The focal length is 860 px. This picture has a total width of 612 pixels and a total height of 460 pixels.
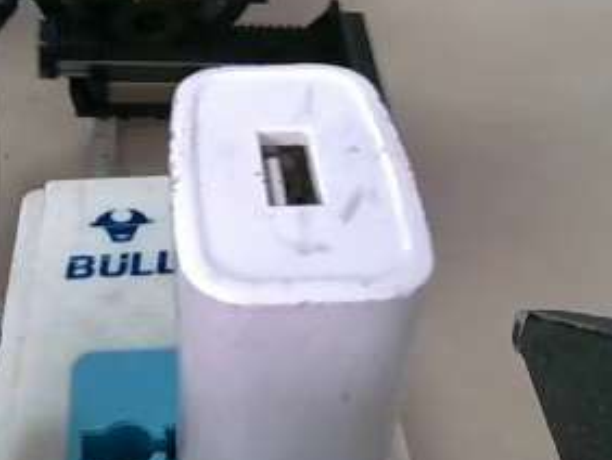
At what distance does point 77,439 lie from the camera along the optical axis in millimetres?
118

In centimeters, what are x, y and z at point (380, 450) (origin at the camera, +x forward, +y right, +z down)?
(9.7, 0.8, 2.5)

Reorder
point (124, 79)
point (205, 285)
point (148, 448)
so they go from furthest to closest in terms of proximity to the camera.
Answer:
point (124, 79), point (148, 448), point (205, 285)

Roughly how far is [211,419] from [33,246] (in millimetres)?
77

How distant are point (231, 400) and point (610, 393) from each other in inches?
1.47

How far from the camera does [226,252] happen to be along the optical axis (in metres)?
0.084

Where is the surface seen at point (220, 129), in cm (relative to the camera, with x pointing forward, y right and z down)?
(10.0, -1.0, -1.2)

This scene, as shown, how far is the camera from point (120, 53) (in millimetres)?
192

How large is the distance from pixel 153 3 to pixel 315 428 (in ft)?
0.394

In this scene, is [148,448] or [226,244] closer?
[226,244]

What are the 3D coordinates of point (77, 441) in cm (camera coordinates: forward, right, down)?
(11.8, -3.2, 3.0)

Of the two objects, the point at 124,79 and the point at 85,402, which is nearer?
the point at 85,402

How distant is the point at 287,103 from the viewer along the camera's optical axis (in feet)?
0.345

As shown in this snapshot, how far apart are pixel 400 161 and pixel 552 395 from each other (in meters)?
0.031

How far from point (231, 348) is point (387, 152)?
0.030 m

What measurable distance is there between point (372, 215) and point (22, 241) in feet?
0.281

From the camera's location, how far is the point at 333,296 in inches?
3.18

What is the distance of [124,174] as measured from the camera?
0.218 meters

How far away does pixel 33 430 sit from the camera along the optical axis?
0.390 ft

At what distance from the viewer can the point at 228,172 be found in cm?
9.4

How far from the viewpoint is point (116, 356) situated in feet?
0.429

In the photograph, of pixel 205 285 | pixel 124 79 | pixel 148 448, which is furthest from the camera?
pixel 124 79
